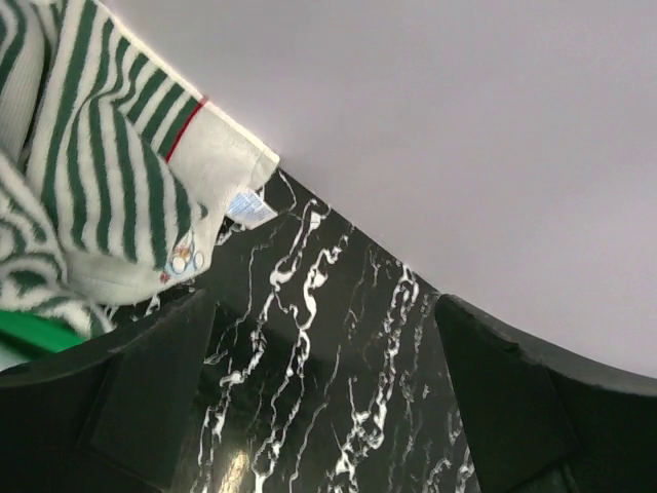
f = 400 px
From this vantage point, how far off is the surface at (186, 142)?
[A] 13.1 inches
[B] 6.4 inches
A
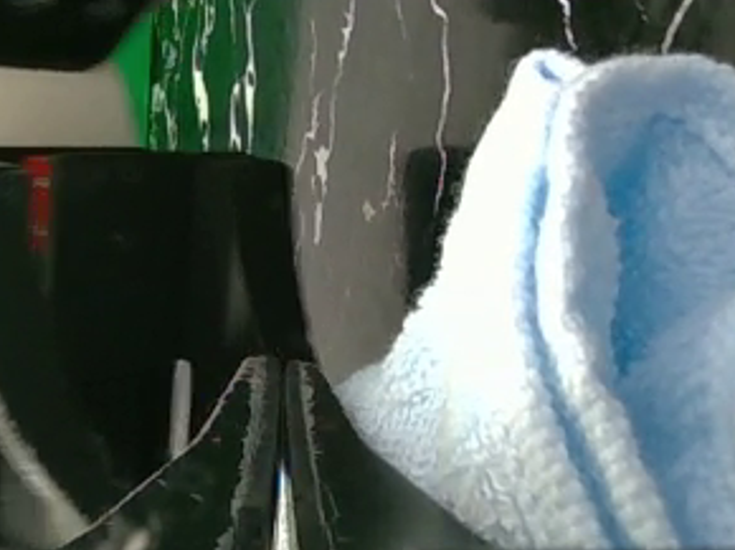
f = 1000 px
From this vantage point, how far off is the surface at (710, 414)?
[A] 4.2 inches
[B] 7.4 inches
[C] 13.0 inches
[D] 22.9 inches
A
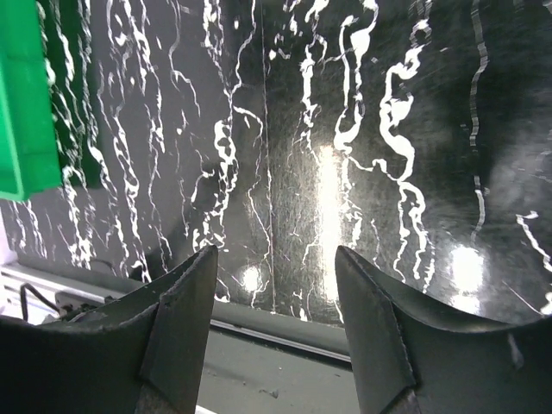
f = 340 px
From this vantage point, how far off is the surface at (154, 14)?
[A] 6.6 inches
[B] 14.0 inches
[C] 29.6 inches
B
